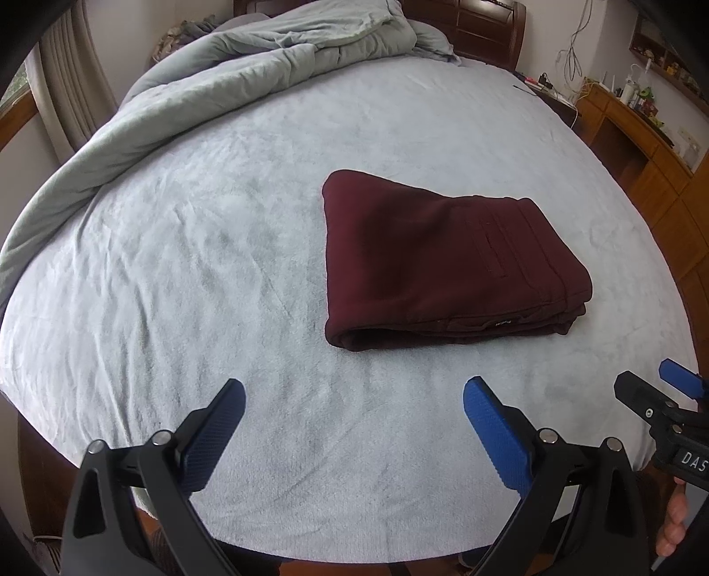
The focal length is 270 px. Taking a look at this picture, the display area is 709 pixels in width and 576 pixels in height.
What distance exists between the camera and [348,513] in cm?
16.8

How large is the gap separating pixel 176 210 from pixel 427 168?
38.7cm

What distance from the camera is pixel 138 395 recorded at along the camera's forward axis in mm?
203

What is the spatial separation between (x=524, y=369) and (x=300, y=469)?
221 millimetres

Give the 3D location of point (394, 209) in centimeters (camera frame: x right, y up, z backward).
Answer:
(3.8, 8.7, -24.2)

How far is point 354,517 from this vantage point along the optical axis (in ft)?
0.55

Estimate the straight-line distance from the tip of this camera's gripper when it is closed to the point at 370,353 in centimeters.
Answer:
10.4

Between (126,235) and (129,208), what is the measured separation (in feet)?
0.25

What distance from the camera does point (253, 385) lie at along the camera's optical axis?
21.9cm

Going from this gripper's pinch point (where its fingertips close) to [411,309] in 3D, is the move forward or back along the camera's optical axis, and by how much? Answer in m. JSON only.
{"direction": "forward", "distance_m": 0.063}

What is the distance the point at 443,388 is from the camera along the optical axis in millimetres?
218

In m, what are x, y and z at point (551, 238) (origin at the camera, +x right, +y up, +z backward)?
(0.214, 0.070, -0.233)

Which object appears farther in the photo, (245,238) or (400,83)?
(400,83)

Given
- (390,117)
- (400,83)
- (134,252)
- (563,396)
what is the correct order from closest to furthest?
(563,396), (134,252), (390,117), (400,83)

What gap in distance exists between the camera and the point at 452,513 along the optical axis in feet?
0.54

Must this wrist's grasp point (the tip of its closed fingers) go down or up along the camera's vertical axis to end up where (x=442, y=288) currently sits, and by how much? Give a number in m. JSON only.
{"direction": "up", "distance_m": 0.046}

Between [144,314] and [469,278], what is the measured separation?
333 mm

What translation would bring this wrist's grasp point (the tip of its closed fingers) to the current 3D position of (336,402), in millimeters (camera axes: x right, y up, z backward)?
(-14, -46, -82)

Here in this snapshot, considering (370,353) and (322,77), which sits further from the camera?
(322,77)

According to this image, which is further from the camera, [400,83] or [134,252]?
[400,83]

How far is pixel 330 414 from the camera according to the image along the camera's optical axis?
20.7 centimetres

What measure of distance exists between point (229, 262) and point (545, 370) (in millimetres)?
350

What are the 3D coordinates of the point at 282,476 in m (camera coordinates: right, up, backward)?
(-0.057, -0.140, -0.182)

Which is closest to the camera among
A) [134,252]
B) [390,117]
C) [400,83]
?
[134,252]

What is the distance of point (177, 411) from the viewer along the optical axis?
0.20 metres

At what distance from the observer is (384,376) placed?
22.3 centimetres

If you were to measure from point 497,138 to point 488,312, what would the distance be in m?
0.52
